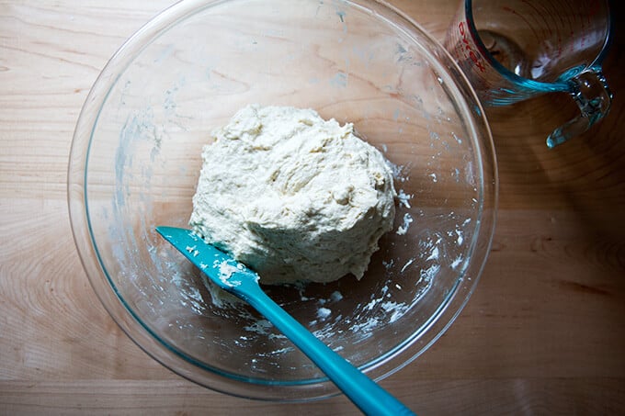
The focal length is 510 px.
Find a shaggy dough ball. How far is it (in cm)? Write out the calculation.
Position in the image: (292, 195)
Edges: (204, 165), (392, 226)
Span in pixels = sqrt((392 - 204)^2 + (226 - 165)^2) = 198 px
Physical span ≈ 14.4 cm
Distance from the camera = focal length * physical span / span in pixels = 510 * 14.4 / 198 = 37.1 cm
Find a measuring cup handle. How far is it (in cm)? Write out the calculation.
Position in the image: (587, 105)
Edges: (550, 148), (602, 73)
Span in pixels = sqrt((602 - 550)^2 + (148 - 73)^2) = 91 px
Physical span ≈ 6.8 cm
Distance from the camera = focal length * physical span / span in pixels = 510 * 6.8 / 91 = 38.1 cm
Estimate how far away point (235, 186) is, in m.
0.379
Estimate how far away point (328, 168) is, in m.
0.372
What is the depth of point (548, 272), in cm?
43.0
